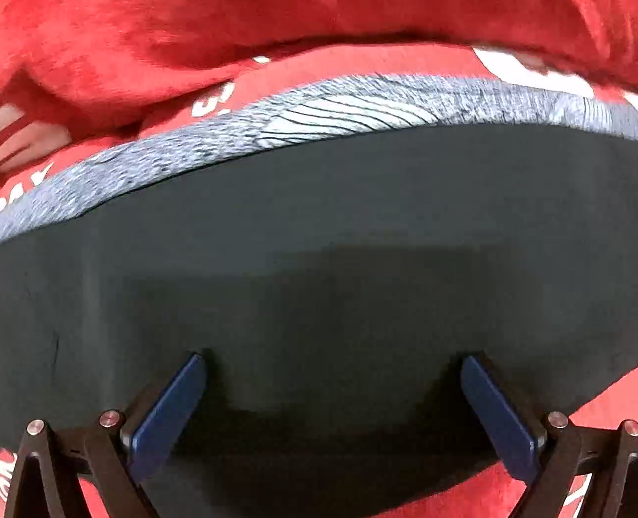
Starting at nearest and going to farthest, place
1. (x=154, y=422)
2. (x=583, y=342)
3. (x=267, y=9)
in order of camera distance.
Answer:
(x=154, y=422), (x=583, y=342), (x=267, y=9)

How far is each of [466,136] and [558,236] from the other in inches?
2.60

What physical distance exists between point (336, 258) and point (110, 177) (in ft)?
0.459

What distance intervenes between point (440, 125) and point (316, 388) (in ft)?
0.432

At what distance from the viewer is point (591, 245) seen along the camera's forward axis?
0.106m

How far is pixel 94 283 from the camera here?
13.2 centimetres

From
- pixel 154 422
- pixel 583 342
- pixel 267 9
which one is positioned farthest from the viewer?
pixel 267 9

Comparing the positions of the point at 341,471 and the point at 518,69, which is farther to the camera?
the point at 518,69

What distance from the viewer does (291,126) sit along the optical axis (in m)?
0.138

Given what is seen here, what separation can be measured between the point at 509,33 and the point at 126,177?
276mm

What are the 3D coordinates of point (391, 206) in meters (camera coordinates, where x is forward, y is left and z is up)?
(0.123, -0.030, 0.022)

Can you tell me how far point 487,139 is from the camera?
0.419 ft

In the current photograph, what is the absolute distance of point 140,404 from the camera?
0.244 feet

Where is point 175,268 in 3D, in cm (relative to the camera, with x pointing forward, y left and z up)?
(12.7, 6.4, -0.4)

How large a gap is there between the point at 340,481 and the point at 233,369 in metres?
0.062

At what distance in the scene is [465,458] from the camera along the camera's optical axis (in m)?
0.092

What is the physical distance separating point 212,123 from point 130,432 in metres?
0.143

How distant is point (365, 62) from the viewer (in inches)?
6.34

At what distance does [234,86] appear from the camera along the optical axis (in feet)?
0.579

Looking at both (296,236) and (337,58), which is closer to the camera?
(296,236)

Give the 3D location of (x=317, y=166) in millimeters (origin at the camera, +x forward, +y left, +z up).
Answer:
(133, 1, 42)

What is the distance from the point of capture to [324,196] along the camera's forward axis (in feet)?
0.421

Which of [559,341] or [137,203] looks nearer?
[559,341]
